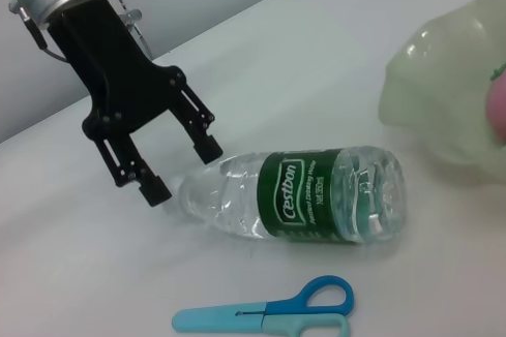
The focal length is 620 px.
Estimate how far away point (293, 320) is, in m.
0.371
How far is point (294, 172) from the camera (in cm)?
40.3
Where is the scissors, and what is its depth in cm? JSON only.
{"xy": [287, 317], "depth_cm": 37.4}
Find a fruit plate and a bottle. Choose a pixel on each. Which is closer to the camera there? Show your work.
Fruit plate: at (438, 78), depth: about 48.1 cm
Bottle: at (334, 194), depth: about 38.2 cm
Compare the depths: 38.2 < 48.1
Answer: bottle
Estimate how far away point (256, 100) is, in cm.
63.2
